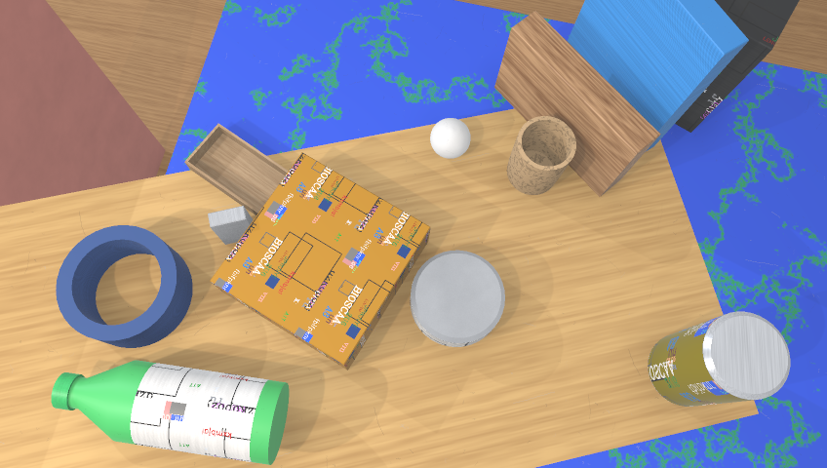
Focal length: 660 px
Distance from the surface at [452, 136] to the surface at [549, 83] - 10.2 cm
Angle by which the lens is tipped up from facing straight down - 17°
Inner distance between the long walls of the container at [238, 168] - 4.6 cm
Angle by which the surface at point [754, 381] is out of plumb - 90°
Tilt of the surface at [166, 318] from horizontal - 89°
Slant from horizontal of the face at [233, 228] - 90°
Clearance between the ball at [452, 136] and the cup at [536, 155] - 4.1 cm
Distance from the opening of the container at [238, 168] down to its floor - 1.6 cm
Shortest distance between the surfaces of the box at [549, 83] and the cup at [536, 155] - 0.7 cm
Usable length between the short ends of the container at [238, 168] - 8.8 cm
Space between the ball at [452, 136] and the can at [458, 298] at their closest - 9.8 cm
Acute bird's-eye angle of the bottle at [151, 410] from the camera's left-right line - 8°
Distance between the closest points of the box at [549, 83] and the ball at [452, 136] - 6.1 cm
